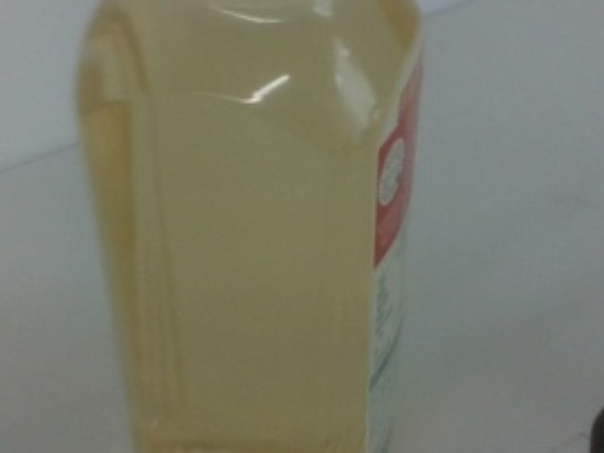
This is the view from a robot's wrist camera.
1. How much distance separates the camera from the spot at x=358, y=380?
22.8 centimeters
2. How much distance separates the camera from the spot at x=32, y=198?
36.0 centimeters
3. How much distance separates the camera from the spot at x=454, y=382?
28.7 centimeters
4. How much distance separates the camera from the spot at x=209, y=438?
23.5 centimeters
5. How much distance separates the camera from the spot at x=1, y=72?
35.7 centimeters
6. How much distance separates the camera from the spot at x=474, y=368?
29.1 centimeters
